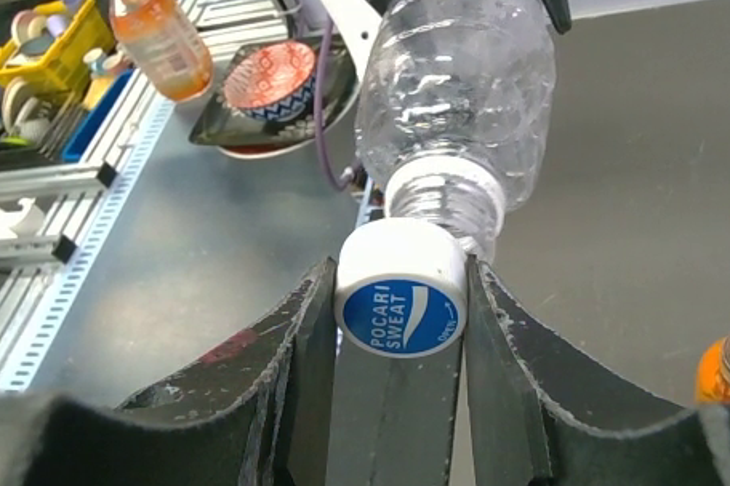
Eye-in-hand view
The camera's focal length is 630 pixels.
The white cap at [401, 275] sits 0.127 m from the camera.
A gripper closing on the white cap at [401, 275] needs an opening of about 0.027 m.
